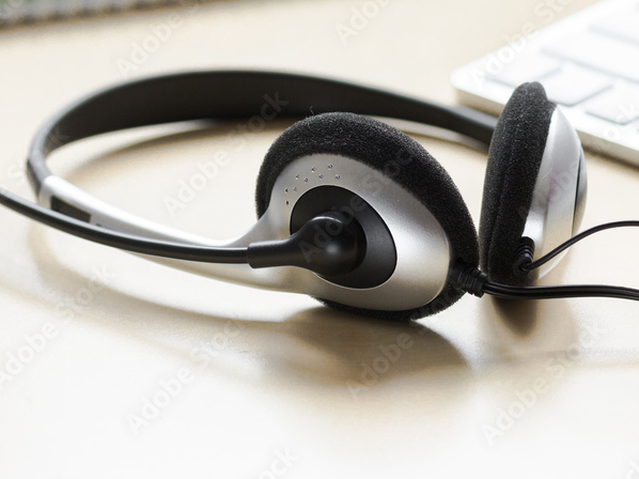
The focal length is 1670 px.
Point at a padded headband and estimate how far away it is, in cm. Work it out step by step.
Pixel: (236, 106)
Edges: (37, 132), (489, 116)
Apparent size = √((489 − 37)² + (132 − 116)²) = 452 px
Real size ≈ 12.1 cm
Distance from the camera = focal length × real size / apparent size = 1670 × 12.1 / 452 = 44.7 cm
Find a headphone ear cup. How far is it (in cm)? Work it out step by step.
Pixel: (382, 159)
Edges: (296, 123), (476, 253)
Apparent size = √((476 − 296)² + (253 − 123)²) = 222 px
Real size ≈ 4.7 cm
Distance from the camera = focal length × real size / apparent size = 1670 × 4.7 / 222 = 35.4 cm
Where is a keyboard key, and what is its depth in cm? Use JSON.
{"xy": [611, 56], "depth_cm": 46.5}
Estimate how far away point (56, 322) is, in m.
0.370
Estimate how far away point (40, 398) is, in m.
0.348
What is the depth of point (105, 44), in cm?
49.5
